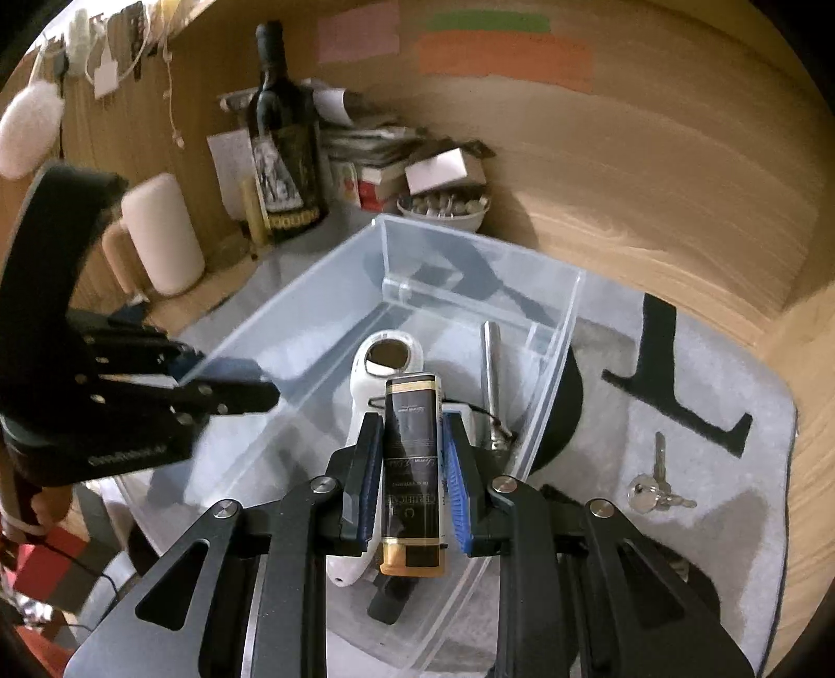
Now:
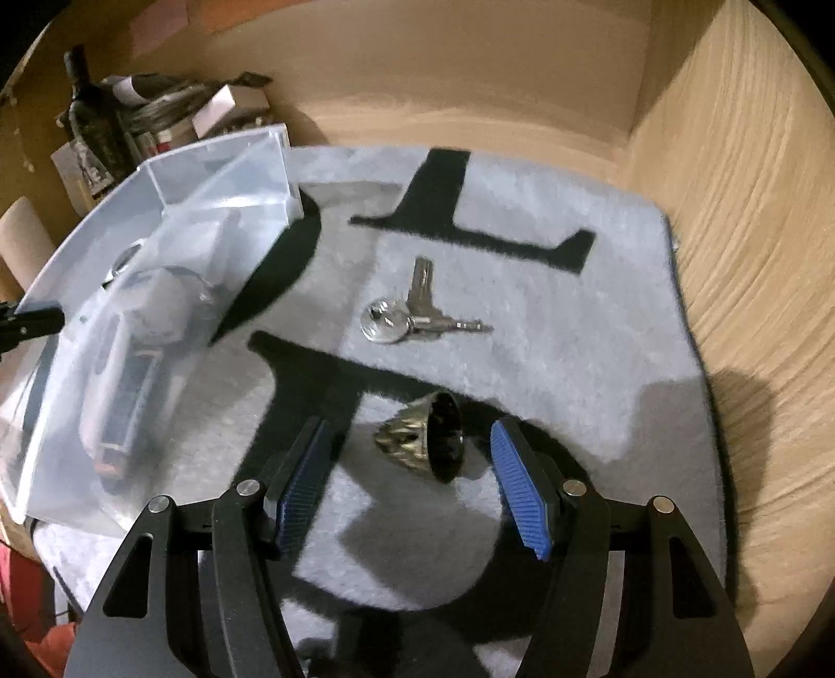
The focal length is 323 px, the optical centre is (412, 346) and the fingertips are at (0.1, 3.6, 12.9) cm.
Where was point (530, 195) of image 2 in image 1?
[718, 374]
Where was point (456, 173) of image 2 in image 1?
[670, 336]
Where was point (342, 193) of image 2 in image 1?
[587, 335]
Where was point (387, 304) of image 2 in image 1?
[646, 482]
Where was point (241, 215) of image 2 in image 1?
[500, 331]
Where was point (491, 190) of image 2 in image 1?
[693, 361]
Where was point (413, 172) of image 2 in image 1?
[639, 326]
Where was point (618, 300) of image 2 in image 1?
[756, 479]
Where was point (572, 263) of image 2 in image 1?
[737, 447]
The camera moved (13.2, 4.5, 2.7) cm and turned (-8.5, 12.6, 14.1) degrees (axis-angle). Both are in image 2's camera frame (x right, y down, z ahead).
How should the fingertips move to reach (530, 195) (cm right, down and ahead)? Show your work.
Match in image 1: (718, 374)
Lens distortion: noticeable, but triangulation still works here
Without the rotation = (718, 374) rotated by (8.5, -12.6, -14.1) degrees = (601, 269)
Shift in y = 269 - 195 = 74 px
Pixels from centre = 269 - 346 = -77 px
Depth = (focal length * move down - pixels from centre * move ahead) / shift = (323 * 4.5 - (-77) * 2.7) / 74 = (1453.5 - (-207.9)) / 74 = 1661.4 / 74 = 22.5 cm
Right of the camera ~ 9.4 cm
Down from the camera ~ -12.1 cm
From the fingertips = (right, down, depth) - fingertips = (9.4, -12.1, 22.5) - (0.1, 3.6, 12.9) = (9.3, -15.7, 9.6) cm
Between the fingers? no
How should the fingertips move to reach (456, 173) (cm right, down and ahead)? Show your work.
Match in image 1: (670, 336)
Lens distortion: too large to triangulate
Depth by eye ~ 23.5 cm
Right of the camera ~ 3.7 cm
Down from the camera ~ -14.2 cm
From the fingertips = (right, down, depth) - fingertips = (3.7, -14.2, 23.5) - (0.1, 3.6, 12.9) = (3.6, -17.8, 10.6) cm
Between the fingers? no
